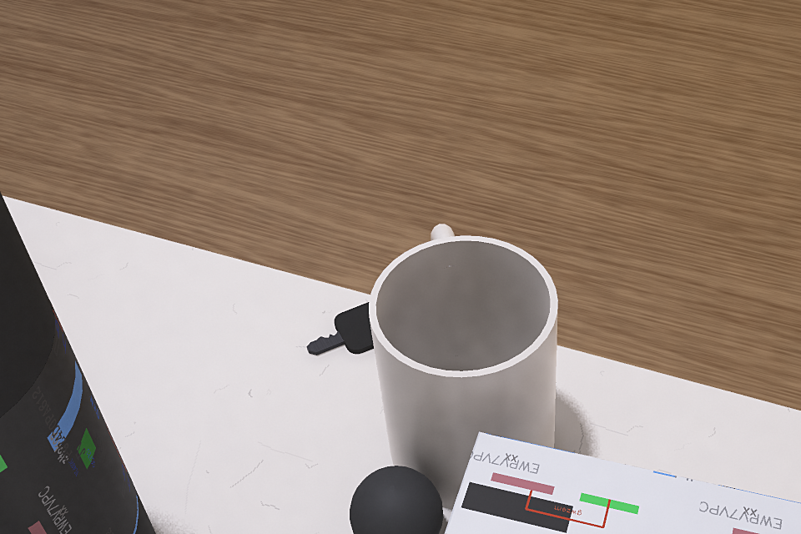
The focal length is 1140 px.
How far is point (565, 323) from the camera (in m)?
1.698
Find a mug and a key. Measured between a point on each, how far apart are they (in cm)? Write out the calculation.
Mug: at (463, 329), depth: about 52.9 cm
Key: at (347, 333), depth: about 57.8 cm
Difference across the image: about 5.6 cm
Depth difference = 57.8 - 52.9 = 4.9 cm
Straight-line distance = sqrt(difference across the image^2 + depth difference^2) = sqrt(5.6^2 + 4.9^2) = 7.4 cm
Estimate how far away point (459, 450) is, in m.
0.472
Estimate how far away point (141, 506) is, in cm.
48.3
